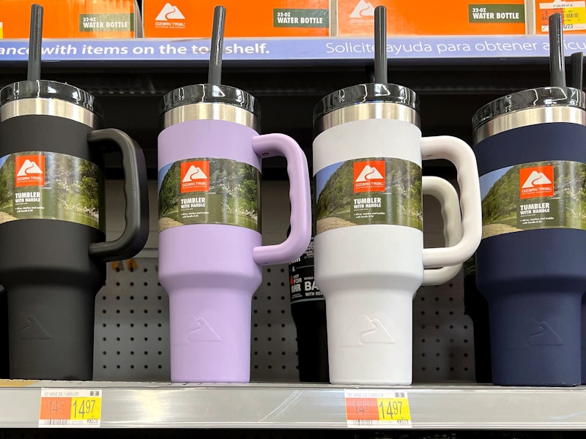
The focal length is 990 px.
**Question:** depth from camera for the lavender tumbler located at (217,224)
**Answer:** I'd say 87.3 cm.

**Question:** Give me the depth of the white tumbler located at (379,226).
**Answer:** The depth is 86.2 cm.

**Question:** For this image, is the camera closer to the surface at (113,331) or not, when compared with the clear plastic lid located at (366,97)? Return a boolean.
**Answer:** False

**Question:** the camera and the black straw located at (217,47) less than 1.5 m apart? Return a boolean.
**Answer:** True

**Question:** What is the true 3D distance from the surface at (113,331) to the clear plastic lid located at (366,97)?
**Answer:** Roughly 47.0 cm.

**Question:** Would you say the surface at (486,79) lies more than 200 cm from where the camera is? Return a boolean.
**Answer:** False

